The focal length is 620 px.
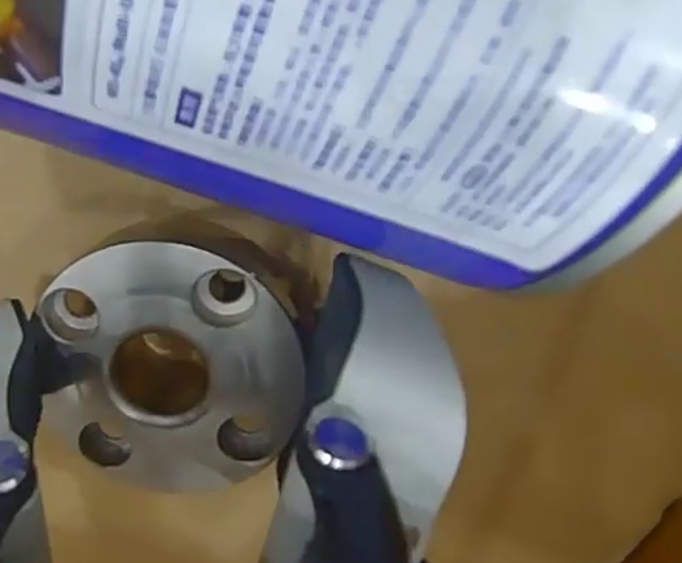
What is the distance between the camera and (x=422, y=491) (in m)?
0.085

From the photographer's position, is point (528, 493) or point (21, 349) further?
point (528, 493)

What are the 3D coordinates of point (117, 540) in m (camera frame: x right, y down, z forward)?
(-0.060, 0.072, 0.160)

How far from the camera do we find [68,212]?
0.124 m

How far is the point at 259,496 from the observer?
0.517 feet

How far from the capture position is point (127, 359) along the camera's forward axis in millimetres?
102

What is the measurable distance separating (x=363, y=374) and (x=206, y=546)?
3.96 inches

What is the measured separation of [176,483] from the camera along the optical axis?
0.357ft

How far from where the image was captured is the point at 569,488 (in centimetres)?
16.3

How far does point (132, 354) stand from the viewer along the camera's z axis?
10.2cm

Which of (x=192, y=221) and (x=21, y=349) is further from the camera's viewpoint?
(x=192, y=221)

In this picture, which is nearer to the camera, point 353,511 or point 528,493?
point 353,511

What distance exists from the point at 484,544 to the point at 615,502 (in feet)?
0.104

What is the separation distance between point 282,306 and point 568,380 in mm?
79

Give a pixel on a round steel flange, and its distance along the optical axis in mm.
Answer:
(167, 380), 105 mm

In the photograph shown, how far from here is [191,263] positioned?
0.320ft

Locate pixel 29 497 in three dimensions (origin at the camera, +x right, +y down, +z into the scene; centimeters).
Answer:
(-4.0, 2.9, 7.4)

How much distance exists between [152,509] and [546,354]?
102 millimetres
